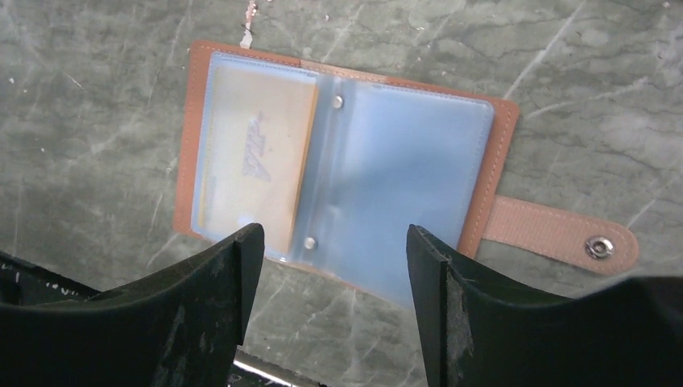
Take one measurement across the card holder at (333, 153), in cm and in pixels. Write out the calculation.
True size ≈ 22.5 cm
Opposite edges: (181, 149), (634, 237)
Size in pixels = sqrt((634 - 181)^2 + (237 - 149)^2) = 461 px
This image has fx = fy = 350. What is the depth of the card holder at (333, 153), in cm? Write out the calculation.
Depth = focal length * true size / size in pixels = 350 * 22.5 / 461 = 17.1 cm
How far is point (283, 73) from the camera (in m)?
0.169
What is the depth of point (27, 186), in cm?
22.4
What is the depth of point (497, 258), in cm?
16.5
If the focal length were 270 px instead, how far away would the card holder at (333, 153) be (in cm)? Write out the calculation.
Depth = focal length * true size / size in pixels = 270 * 22.5 / 461 = 13.2 cm
